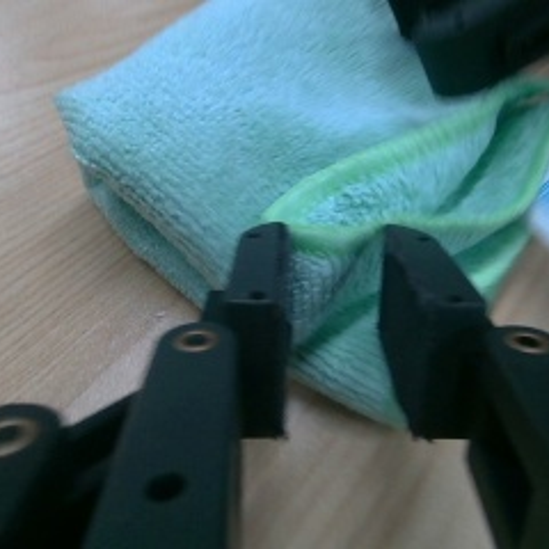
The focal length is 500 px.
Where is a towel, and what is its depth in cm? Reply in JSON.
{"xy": [266, 120], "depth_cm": 12.8}
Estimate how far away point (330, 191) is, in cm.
10.4
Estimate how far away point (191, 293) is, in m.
0.118
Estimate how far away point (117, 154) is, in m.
0.103
